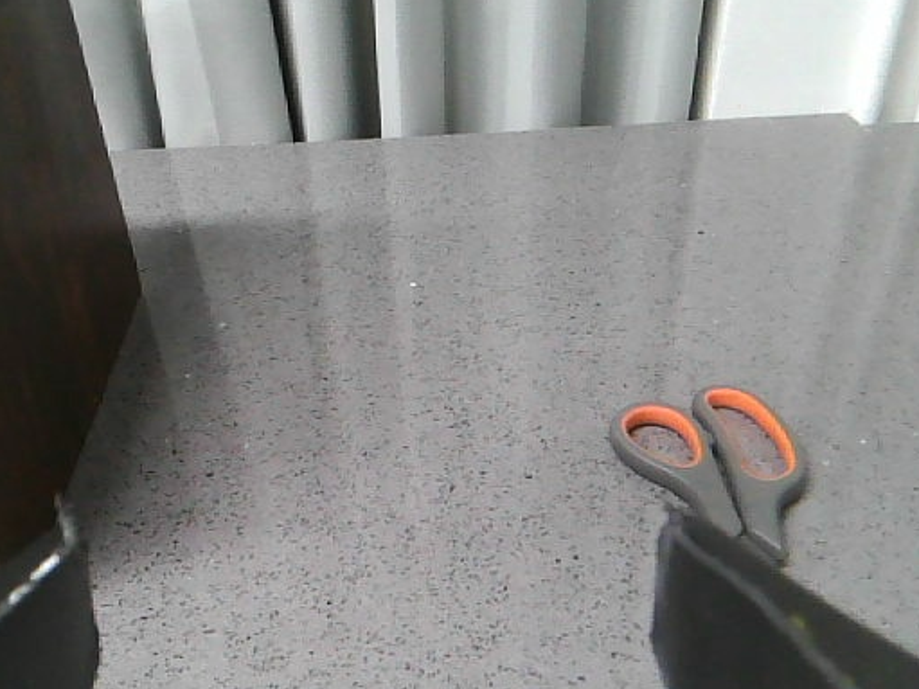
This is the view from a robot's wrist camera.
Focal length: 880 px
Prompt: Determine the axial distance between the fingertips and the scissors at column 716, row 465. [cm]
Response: 23.7 cm

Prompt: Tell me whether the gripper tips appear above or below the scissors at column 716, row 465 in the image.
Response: below

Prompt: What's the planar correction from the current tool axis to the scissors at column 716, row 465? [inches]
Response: 5.9 in to the right, then 4.4 in down

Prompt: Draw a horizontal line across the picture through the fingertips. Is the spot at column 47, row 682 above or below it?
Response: below

